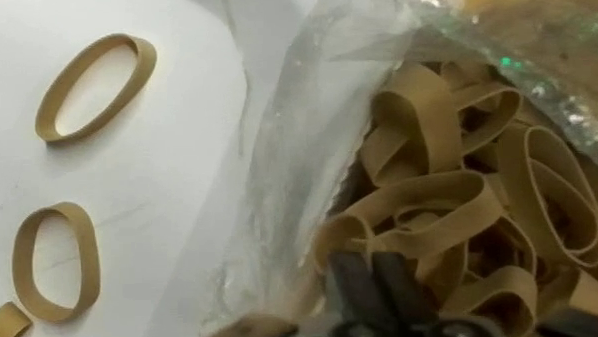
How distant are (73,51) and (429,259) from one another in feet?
0.506

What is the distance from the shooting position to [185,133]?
10.75 inches

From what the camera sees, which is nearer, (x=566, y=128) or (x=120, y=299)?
(x=566, y=128)

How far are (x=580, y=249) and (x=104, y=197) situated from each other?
0.572ft

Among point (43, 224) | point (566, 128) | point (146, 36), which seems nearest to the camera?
point (566, 128)

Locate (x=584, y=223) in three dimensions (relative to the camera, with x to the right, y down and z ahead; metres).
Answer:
(0.096, 0.019, 0.254)

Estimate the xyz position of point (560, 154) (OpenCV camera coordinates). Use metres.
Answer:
(0.087, -0.004, 0.254)

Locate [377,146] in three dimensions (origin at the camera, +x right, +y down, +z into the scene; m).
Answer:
(0.026, -0.007, 0.254)

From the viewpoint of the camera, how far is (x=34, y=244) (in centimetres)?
29.6

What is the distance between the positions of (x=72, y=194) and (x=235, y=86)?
82mm

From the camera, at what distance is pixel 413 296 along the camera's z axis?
5.73 inches

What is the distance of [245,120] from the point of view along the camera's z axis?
266mm

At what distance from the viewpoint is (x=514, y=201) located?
0.813 ft

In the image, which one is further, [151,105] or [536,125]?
[151,105]

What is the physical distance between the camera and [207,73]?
0.267 meters

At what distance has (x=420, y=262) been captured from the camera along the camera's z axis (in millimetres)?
241

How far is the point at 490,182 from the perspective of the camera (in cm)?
24.8

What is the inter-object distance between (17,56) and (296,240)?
13.3cm

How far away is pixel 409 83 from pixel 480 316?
7.8 cm

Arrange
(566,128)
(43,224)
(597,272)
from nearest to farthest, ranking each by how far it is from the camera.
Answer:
1. (566,128)
2. (597,272)
3. (43,224)

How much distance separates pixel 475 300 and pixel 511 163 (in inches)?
1.87

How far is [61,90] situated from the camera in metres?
0.280

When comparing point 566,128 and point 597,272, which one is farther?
point 597,272
